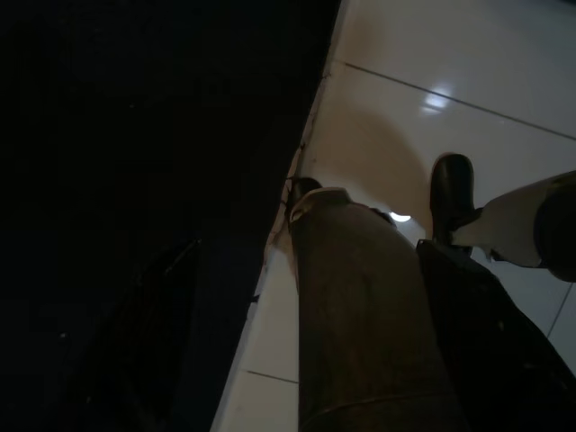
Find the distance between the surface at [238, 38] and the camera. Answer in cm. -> The depth is 52.3cm.
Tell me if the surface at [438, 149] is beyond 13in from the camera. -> Yes
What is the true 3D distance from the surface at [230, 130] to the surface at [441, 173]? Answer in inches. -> Just about 13.4in.
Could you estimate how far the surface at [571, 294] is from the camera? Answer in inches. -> Close to 24.5in.
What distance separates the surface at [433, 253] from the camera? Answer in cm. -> 9.7cm or so.
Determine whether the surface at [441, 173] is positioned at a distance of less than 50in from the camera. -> Yes
